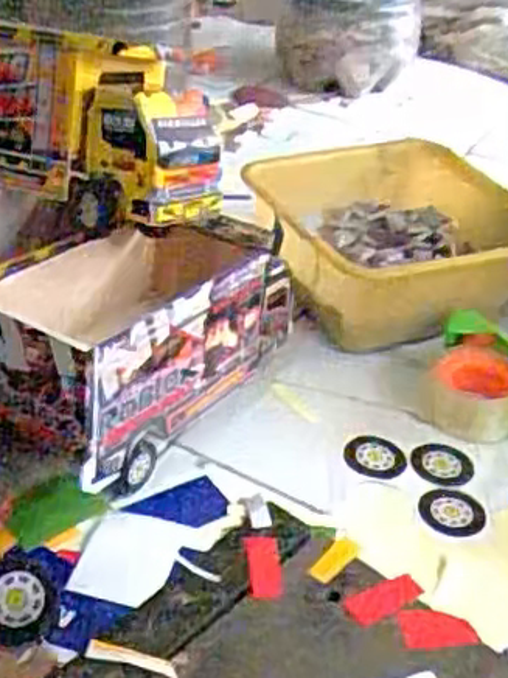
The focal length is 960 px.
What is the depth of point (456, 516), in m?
0.841
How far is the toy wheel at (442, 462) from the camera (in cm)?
89.8
